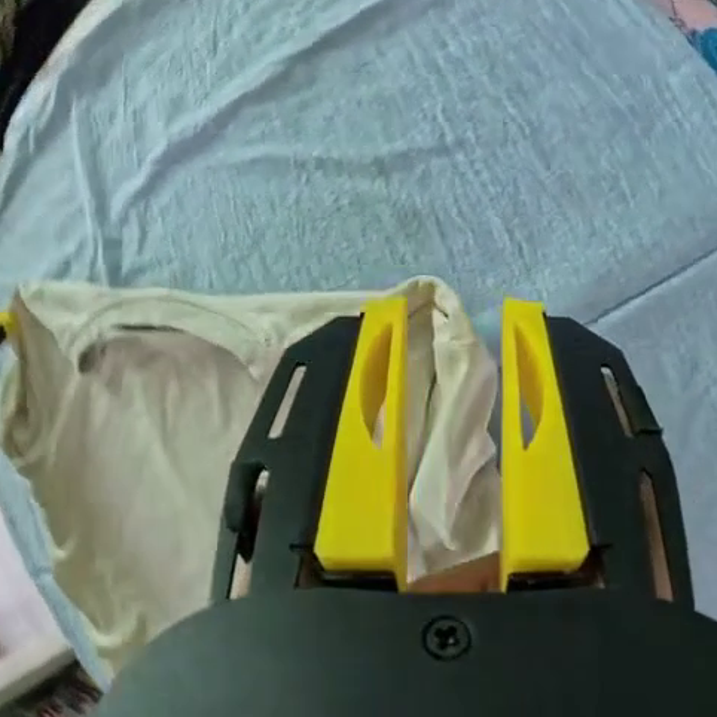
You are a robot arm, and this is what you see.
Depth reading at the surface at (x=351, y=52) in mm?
It's roughly 320 millimeters from the lens.

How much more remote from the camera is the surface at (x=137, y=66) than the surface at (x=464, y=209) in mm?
Looks like 136 millimeters.

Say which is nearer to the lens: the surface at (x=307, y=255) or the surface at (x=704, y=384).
The surface at (x=704, y=384), I think.

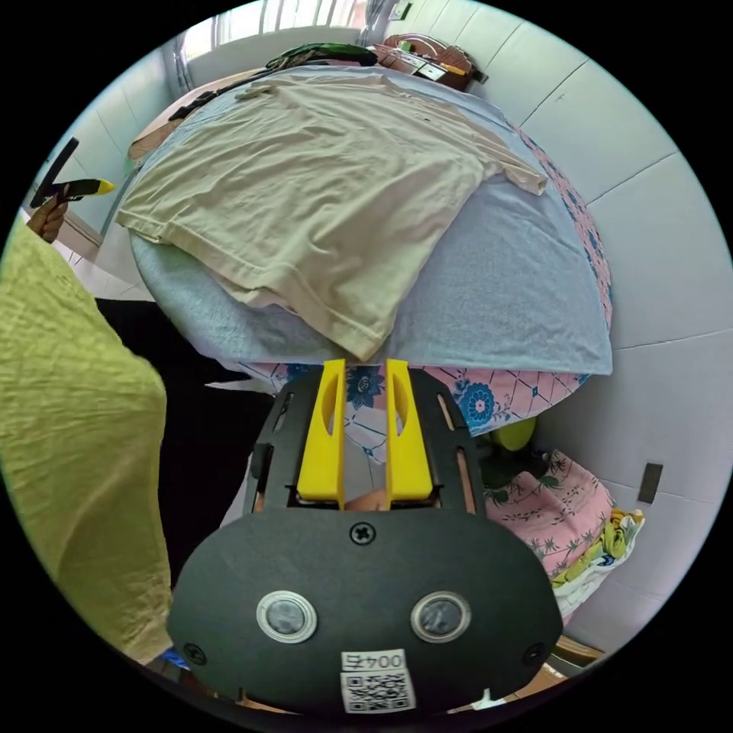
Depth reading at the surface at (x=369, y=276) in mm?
It's roughly 229 millimeters from the lens.

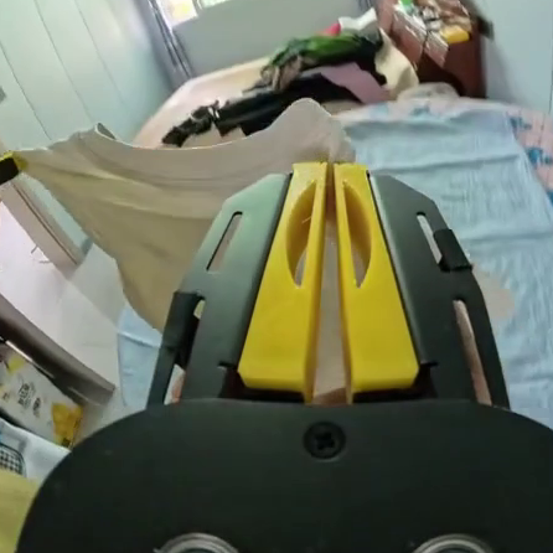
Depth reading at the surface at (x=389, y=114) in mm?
It's roughly 1166 millimeters from the lens.

